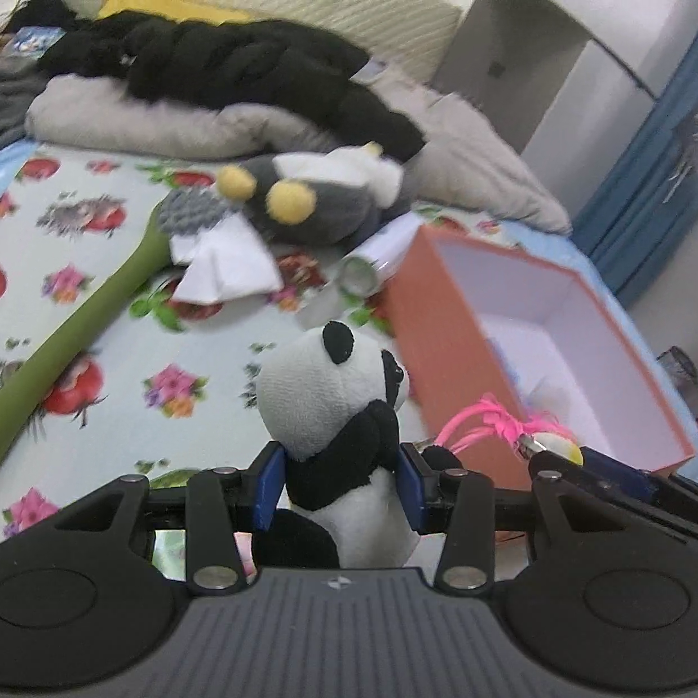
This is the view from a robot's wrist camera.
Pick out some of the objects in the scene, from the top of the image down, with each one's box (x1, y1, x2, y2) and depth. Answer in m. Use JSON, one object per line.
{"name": "black blanket", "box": [39, 11, 424, 162], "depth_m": 0.610}
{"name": "gray penguin plush toy", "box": [217, 144, 412, 249], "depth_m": 0.495}
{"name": "white cloth", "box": [273, 146, 403, 209], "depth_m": 0.571}
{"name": "white cloth", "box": [170, 214, 282, 305], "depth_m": 0.427}
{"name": "cardboard box", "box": [386, 226, 695, 488], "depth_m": 0.377}

